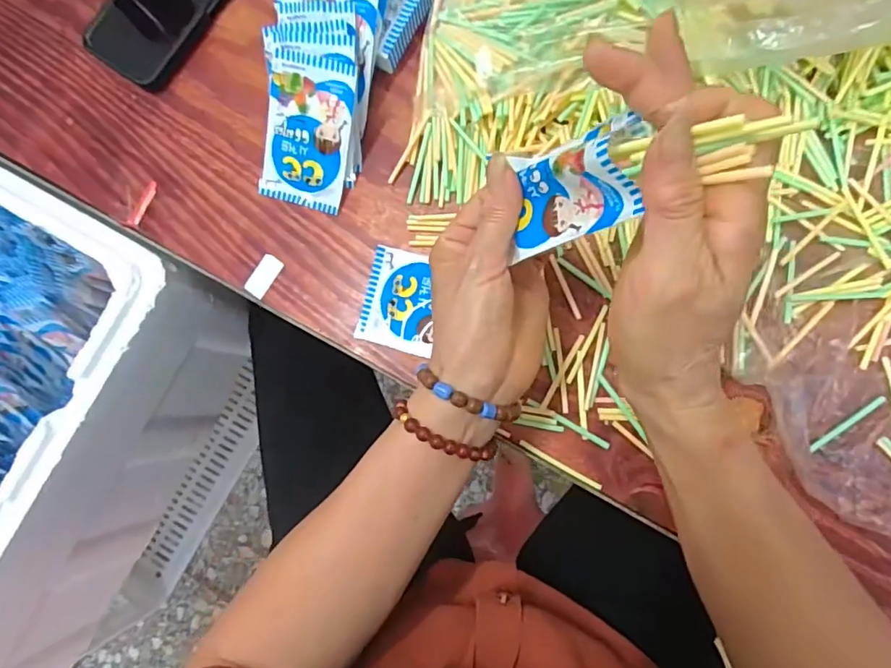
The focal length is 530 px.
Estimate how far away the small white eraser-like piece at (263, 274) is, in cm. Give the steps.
Opposite edges: (276, 257), (251, 295)
Actual size ≈ 3.5 cm
Size in the image = √((276 − 251)² + (295 − 257)²) = 45 px
Depth = focal length × actual size / size in the image = 530 × 3.5 / 45 = 41.2 cm
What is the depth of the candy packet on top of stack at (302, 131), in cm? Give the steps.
Opposite edges: (314, 55), (302, 206)
Actual size ≈ 11.2 cm
Size in the image = √((314 − 302)² + (206 − 55)²) = 151 px
Depth = focal length × actual size / size in the image = 530 × 11.2 / 151 = 39.3 cm
